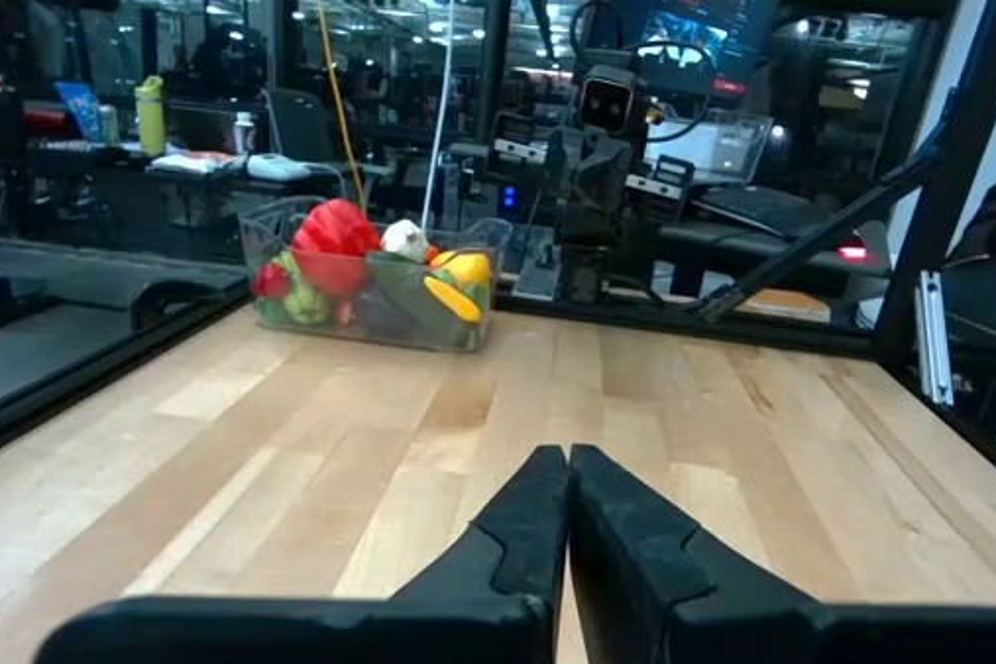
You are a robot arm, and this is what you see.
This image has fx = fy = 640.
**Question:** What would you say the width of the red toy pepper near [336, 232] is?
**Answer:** 8.2 cm

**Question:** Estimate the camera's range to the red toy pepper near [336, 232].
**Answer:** 61.0 cm

